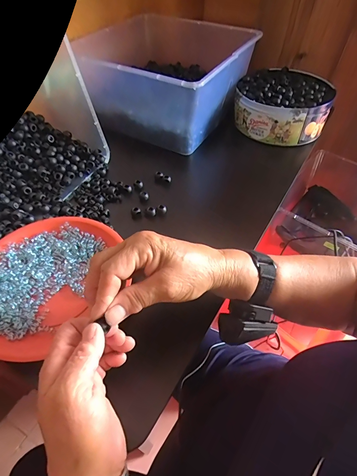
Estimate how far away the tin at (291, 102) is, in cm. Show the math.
Edges: (234, 107), (332, 107)
Actual size ≈ 20.4 cm
Apparent size = 332 − 234 = 98 px
Focal length ≈ 290 px
Depth = focal length × actual size / apparent size = 290 × 20.4 / 98 = 60.4 cm
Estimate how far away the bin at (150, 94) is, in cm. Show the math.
Edges: (72, 48), (254, 48)
Actual size ≈ 38.8 cm
Apparent size = 254 − 72 = 182 px
Depth = focal length × actual size / apparent size = 290 × 38.8 / 182 = 61.8 cm
